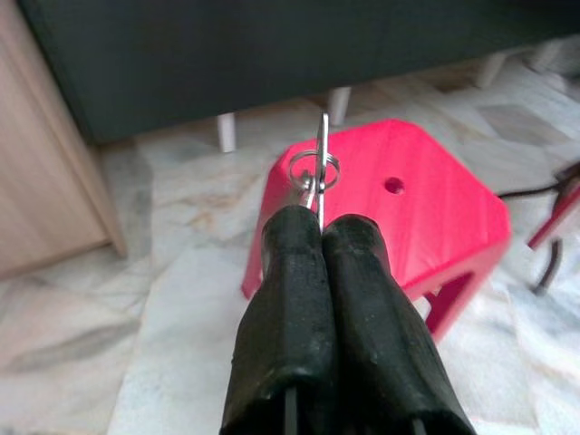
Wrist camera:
Checking: how far is pixel (64, 410) from my camera right now? The distance between the lens and pixel (64, 410) is 70.5 cm.
What's the range from the camera to pixel (188, 405)? The camera is separated from pixel (188, 405) by 72.3 cm.
From the camera's viewpoint, is pixel (91, 122) closer in than pixel (441, 279)? True or false? false
Going by depth from the camera, is pixel (310, 28) the nearer one relative to pixel (315, 308)? True or false? false
How far is it from pixel (91, 122) over to pixel (441, 279)? Measured point to point, pixel (91, 122) and pixel (441, 279) are 76.6 cm apart.
Guess how far pixel (543, 357) is from the lens. The camera is separated from pixel (543, 357) by 83.8 cm.
